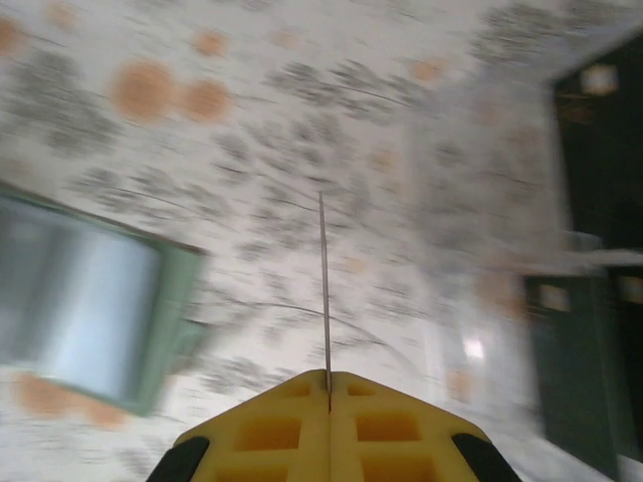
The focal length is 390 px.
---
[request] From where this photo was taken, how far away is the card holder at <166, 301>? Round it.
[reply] approx. 0.24 meters
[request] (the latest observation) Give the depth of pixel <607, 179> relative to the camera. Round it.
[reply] approx. 0.17 meters
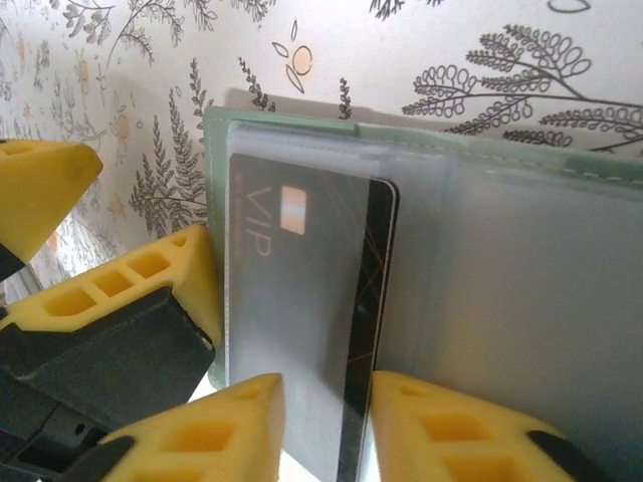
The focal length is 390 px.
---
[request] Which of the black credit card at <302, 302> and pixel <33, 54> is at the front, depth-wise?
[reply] the black credit card at <302, 302>
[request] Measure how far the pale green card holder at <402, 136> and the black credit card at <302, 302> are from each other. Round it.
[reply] approx. 0.05 meters
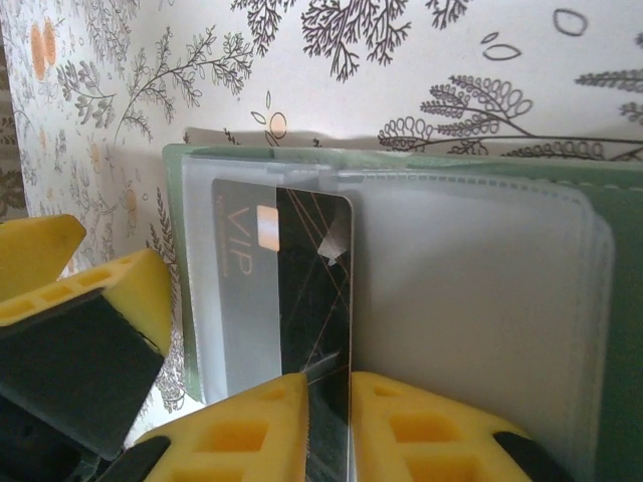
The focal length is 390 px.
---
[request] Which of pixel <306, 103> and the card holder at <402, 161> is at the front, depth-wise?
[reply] the card holder at <402, 161>
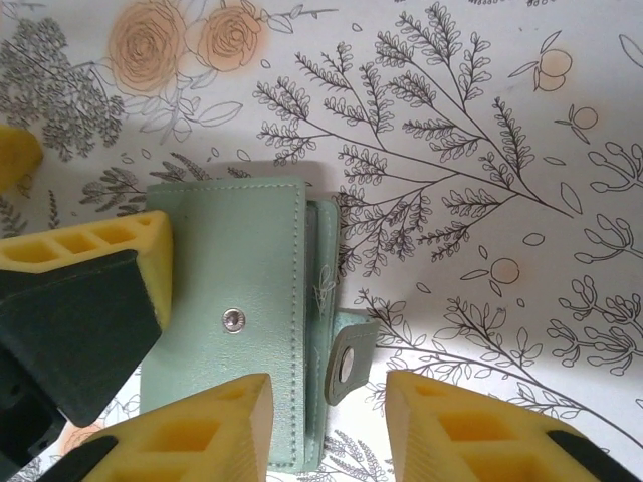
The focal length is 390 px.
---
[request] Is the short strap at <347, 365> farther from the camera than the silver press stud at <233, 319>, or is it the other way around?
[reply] the silver press stud
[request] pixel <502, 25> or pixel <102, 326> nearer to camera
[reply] pixel <102, 326>
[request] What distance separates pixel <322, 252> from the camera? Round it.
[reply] approx. 0.15 meters
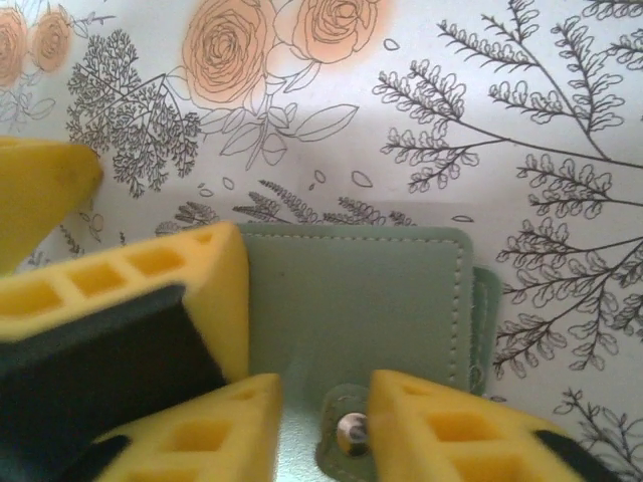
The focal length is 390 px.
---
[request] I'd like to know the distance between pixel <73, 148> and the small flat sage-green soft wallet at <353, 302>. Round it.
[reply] approx. 0.13 meters
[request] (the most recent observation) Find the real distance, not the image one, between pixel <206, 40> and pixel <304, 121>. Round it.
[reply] approx. 0.05 meters
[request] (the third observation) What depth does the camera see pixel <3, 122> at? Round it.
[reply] approx. 0.46 meters
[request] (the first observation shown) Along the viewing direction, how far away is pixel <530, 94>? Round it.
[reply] approx. 0.24 meters
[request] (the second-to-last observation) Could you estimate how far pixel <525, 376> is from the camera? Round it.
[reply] approx. 0.13 meters
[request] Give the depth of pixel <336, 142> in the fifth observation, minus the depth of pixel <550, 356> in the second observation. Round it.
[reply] 0.05 meters
